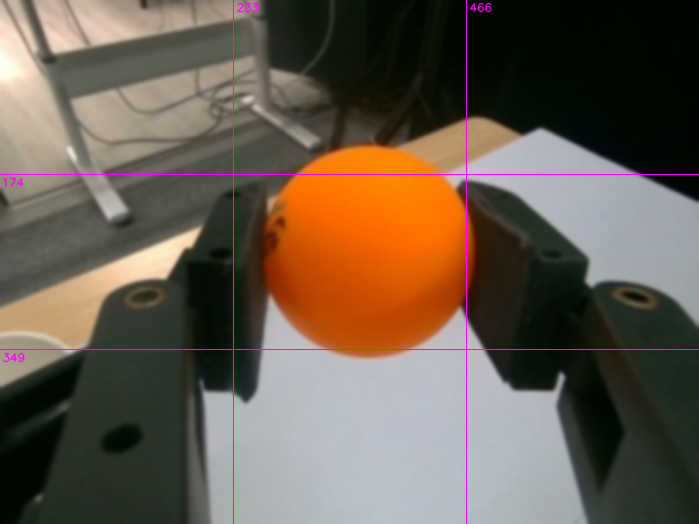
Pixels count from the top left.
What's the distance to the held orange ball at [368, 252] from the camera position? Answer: 9.4 centimeters
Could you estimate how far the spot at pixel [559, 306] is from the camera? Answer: 8.5 centimeters
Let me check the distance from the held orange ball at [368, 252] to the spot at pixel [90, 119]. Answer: 230.2 centimeters
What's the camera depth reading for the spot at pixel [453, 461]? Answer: 30.4 centimeters
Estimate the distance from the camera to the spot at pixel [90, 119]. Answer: 200.3 centimeters
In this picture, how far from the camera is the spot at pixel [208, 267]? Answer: 7.9 centimeters
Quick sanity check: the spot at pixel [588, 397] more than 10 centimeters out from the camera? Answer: no
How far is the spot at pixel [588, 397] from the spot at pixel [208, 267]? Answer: 6.7 centimeters
